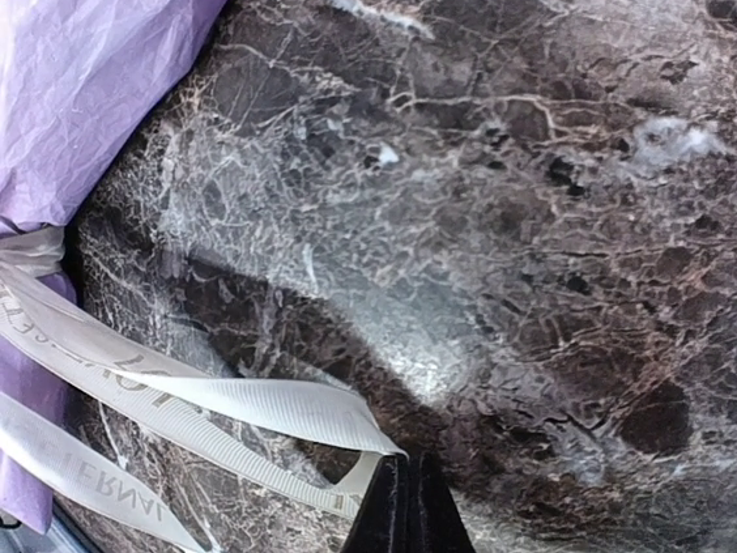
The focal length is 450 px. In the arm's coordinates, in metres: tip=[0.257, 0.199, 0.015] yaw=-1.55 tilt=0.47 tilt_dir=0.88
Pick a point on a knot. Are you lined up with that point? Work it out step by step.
Knot: pixel (35, 251)
Going straight down, the gripper lands at: (417, 458)
Offset right in the image ≈ -0.149 m
Offset up in the image ≈ 0.045 m
Image right, in the arm's axes = (cos(yaw), sin(yaw)) = (cos(-1.55), sin(-1.55)) = (0.021, -1.000)
Image up, in the arm's axes = (-sin(yaw), cos(yaw)) = (1.000, 0.021)
Move = offset right × image right + offset up × image up = -0.149 × (0.021, -1.000) + 0.045 × (1.000, 0.021) = (0.042, 0.150) m
Goal = tip + move = (0.257, 0.199) + (0.042, 0.150) = (0.299, 0.349) m
Distance to move = √(0.042² + 0.150²) = 0.156 m
Lined up (within 0.02 m)? 0.156 ≥ 0.02, so no
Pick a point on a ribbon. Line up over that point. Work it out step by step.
Ribbon: pixel (294, 411)
Going straight down, the gripper lands at: (417, 458)
Offset right in the image ≈ -0.029 m
Offset up in the image ≈ 0.012 m
Image right, in the arm's axes = (cos(yaw), sin(yaw)) = (cos(-1.55), sin(-1.55)) = (0.021, -1.000)
Image up, in the arm's axes = (-sin(yaw), cos(yaw)) = (1.000, 0.021)
Move = offset right × image right + offset up × image up = -0.029 × (0.021, -1.000) + 0.012 × (1.000, 0.021) = (0.011, 0.029) m
Goal = tip + move = (0.257, 0.199) + (0.011, 0.029) = (0.268, 0.228) m
Distance to move = √(0.011² + 0.029²) = 0.031 m
Lined up before moving (within 0.02 m)? 0.031 ≥ 0.02, so no
